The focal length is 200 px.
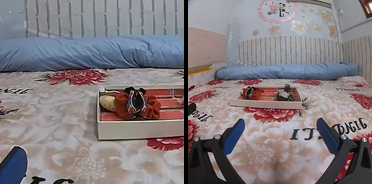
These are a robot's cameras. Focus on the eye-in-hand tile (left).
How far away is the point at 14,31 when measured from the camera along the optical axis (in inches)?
55.08

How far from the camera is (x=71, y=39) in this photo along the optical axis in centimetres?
109.7

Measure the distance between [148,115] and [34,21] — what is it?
4.095ft

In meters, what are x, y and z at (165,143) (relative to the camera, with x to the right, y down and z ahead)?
(0.127, 0.090, 0.333)

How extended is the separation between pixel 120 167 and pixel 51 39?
94.1 centimetres

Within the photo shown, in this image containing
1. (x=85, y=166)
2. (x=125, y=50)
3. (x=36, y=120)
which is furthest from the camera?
(x=125, y=50)

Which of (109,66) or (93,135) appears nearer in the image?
(93,135)

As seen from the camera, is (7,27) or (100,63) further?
(7,27)

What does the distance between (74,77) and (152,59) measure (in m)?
0.392

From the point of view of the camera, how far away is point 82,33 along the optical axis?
138.5 centimetres

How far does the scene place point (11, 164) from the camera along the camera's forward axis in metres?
0.096

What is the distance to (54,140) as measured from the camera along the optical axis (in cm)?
35.9

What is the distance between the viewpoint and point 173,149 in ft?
1.026

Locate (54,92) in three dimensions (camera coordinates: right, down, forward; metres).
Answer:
(-0.120, 0.000, 0.654)

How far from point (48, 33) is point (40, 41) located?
14.69 inches

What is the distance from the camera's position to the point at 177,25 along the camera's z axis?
4.275 feet

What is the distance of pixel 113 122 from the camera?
345mm

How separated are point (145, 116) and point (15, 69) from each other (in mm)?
819

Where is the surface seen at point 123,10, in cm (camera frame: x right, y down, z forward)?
(20.4, -55.9, 131.2)

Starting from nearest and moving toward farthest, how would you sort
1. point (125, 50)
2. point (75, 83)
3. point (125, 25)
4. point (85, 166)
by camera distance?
point (85, 166), point (75, 83), point (125, 50), point (125, 25)

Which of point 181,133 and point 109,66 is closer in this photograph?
point 181,133

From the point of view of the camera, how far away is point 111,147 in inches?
13.11

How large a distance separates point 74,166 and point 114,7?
1.247 metres
